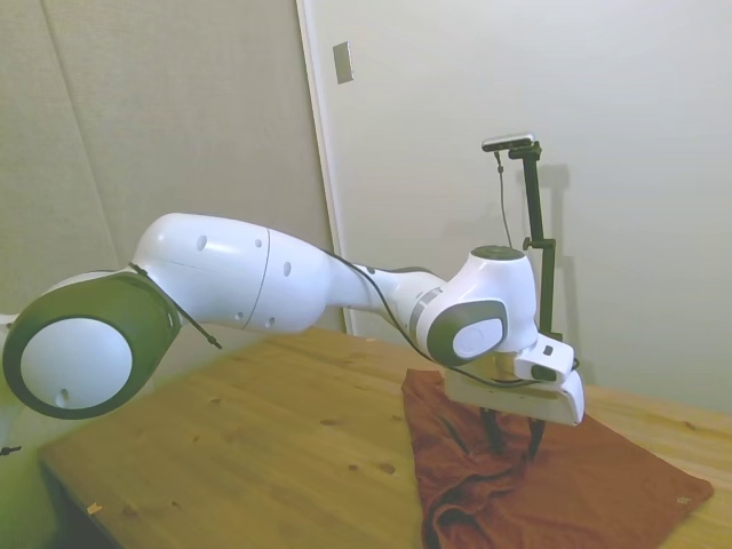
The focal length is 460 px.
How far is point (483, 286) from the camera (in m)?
0.56
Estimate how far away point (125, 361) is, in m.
0.35
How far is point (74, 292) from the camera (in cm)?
34.8
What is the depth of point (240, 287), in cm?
42.7
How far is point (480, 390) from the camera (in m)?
0.68
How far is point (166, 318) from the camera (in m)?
0.38
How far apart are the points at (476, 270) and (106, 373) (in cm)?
40.9
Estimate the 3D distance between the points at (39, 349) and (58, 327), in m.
0.02
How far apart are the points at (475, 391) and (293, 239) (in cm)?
38.7
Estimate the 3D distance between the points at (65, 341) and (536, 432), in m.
0.60
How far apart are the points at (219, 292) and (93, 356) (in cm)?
11.8
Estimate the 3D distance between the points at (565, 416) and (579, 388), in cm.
4.8
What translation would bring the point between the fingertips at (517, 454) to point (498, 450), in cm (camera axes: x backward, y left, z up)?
-0.3, 3.0, 0.6
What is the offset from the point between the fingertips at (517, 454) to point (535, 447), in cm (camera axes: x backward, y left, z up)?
3.9, -1.4, 2.5
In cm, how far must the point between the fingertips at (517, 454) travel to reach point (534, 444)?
5.2
